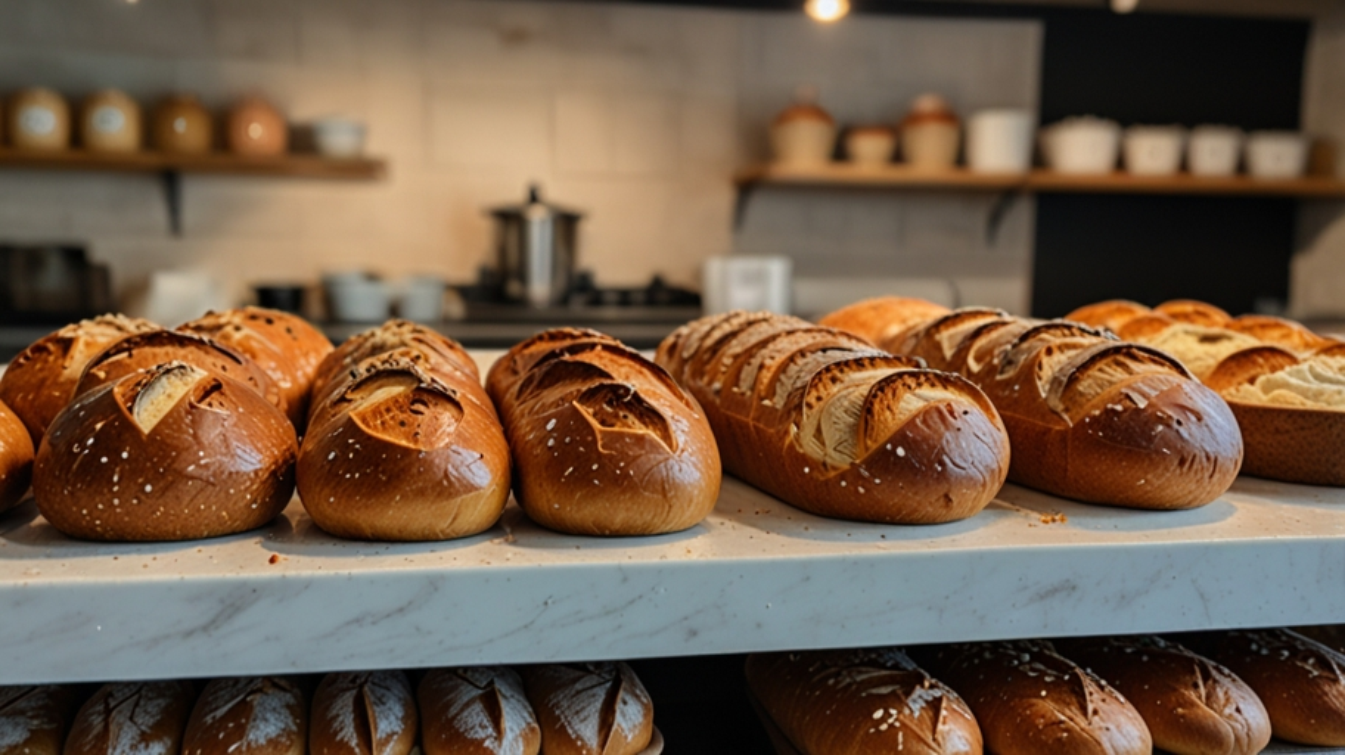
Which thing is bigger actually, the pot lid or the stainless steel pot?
the stainless steel pot
